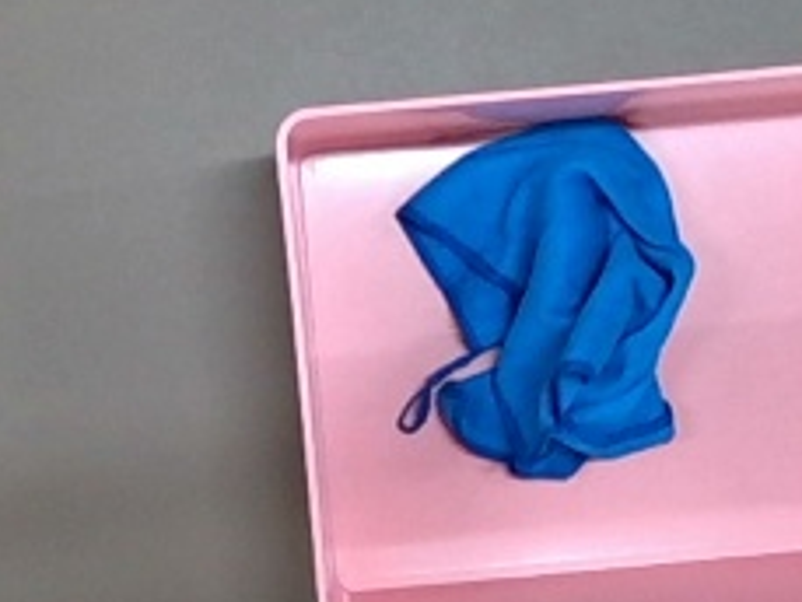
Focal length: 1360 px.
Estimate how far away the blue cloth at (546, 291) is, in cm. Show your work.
Real span ≈ 16.2 cm
Edges: (546, 127), (546, 477)
Apparent span = 477 − 127 = 350 px
Distance from the camera = focal length × real span / apparent span = 1360 × 16.2 / 350 = 62.9 cm
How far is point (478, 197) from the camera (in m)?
0.633
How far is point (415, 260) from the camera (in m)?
0.657
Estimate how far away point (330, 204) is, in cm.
65.5
